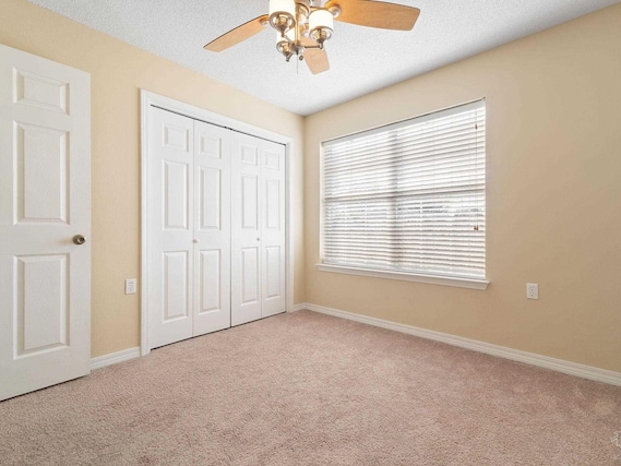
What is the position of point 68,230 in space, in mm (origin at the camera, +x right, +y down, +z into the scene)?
(-1629, -15, 2160)

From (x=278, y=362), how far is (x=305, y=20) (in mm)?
2264

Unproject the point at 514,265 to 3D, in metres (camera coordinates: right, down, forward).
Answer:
(1.61, 0.26, 2.37)

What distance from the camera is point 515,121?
2.36 m

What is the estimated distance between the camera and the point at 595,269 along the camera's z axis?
2024 millimetres

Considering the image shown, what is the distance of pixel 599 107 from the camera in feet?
6.57

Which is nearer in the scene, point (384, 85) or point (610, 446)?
point (610, 446)

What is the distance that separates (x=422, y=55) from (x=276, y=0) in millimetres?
1649

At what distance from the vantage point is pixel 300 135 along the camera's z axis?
4.01 m

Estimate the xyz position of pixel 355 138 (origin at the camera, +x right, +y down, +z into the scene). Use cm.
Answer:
(51, -108, 349)

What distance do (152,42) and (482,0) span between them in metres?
2.41

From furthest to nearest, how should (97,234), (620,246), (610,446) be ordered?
(97,234)
(620,246)
(610,446)

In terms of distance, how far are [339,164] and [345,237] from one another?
0.87m

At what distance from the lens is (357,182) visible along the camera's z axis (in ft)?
11.5

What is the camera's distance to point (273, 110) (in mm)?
3652

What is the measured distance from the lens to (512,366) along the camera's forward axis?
2.26 meters

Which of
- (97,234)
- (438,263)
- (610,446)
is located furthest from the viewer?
(438,263)

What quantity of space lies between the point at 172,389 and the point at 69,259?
1.12m

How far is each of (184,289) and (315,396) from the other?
1647 mm

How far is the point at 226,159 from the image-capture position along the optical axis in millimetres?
3222

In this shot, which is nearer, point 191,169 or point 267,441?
point 267,441

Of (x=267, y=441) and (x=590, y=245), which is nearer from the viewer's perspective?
(x=267, y=441)

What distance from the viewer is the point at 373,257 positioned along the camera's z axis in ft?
11.0
